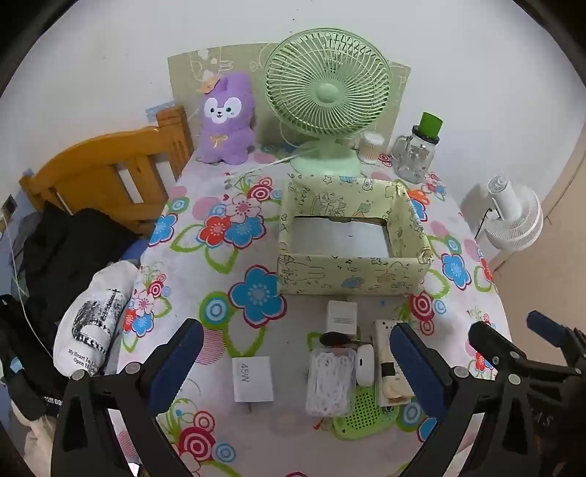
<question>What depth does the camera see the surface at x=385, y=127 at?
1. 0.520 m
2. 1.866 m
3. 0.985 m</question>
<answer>1</answer>
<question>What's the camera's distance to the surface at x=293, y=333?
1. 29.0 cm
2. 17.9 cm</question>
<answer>1</answer>
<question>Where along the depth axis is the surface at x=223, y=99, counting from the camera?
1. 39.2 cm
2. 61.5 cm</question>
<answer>1</answer>
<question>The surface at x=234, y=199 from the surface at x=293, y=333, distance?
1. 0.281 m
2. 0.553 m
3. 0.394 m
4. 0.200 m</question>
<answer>1</answer>
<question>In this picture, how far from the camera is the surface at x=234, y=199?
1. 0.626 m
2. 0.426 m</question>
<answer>2</answer>
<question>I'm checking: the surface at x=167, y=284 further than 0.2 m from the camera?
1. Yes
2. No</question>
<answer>1</answer>
